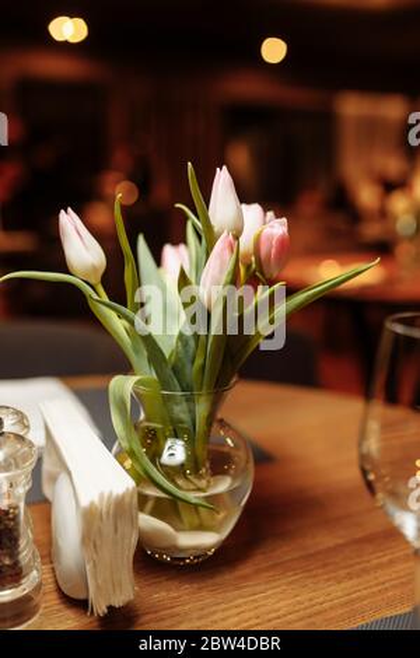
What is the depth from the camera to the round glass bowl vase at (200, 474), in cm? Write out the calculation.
Edge pixels: (182, 393), (182, 563)
Actual span parallel to the image plane ≈ 14.7 cm
Span in pixels = 563 - 393 = 170 px
Focal length ≈ 720 px
Distance = focal length × actual span / span in pixels = 720 × 14.7 / 170 = 62.3 cm
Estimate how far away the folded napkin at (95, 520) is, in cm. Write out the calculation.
Edge pixels: (70, 399), (100, 616)
Actual span parallel to the image plane ≈ 16.7 cm
Span in pixels = √((100 - 70)² + (616 - 399)²) = 219 px
Distance = focal length × actual span / span in pixels = 720 × 16.7 / 219 = 54.9 cm
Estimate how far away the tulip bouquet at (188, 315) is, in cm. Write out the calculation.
Edge pixels: (286, 219), (128, 455)
Actual span parallel to the image plane ≈ 24.3 cm
Span in pixels = √((286 - 128)² + (455 - 219)²) = 284 px
Distance = focal length × actual span / span in pixels = 720 × 24.3 / 284 = 61.6 cm
